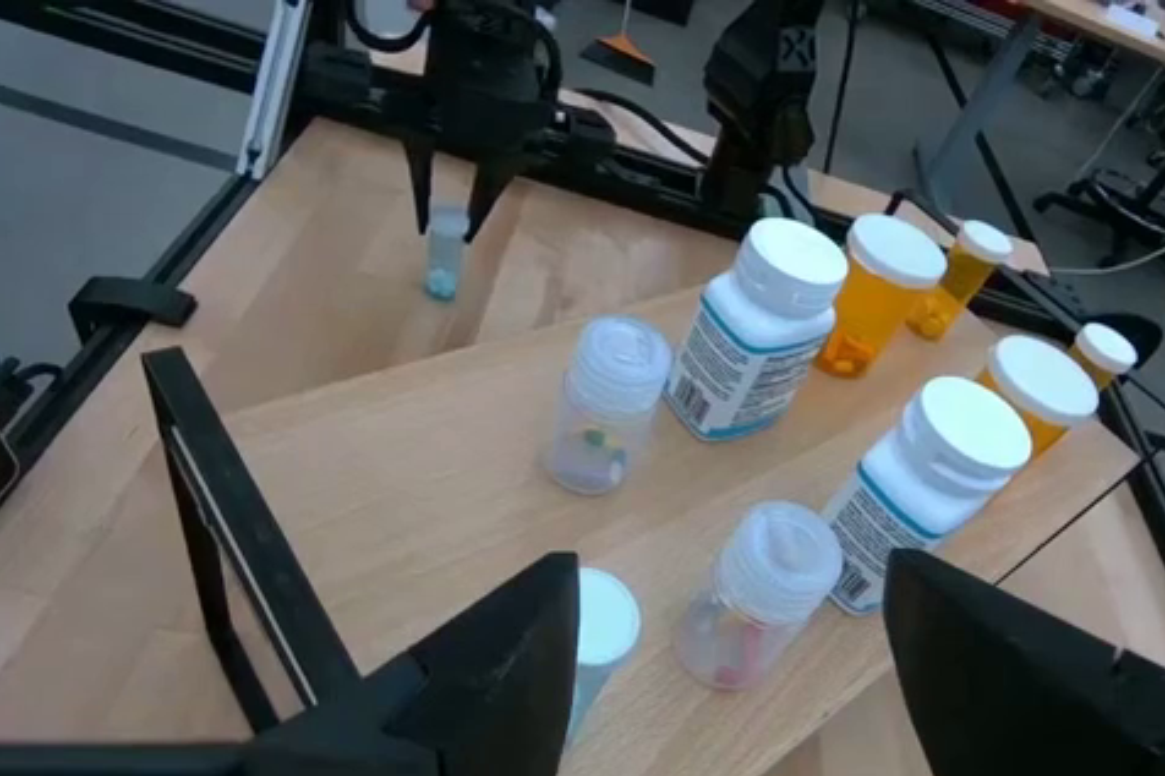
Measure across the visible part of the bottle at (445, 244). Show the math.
Physical size: about 6.4 cm
Endpoints: (442, 300), (448, 207)
Apparent size = sqrt((448 - 442)^2 + (300 - 207)^2) = 93 px
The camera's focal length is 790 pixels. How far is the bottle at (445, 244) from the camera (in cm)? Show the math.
Depth = focal length * physical size / apparent size = 790 * 6.4 / 93 = 54.4 cm
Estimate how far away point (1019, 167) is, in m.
3.340
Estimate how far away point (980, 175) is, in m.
3.171
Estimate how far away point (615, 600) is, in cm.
18.5
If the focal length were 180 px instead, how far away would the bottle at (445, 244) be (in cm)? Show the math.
Depth = focal length * physical size / apparent size = 180 * 6.4 / 93 = 12.4 cm
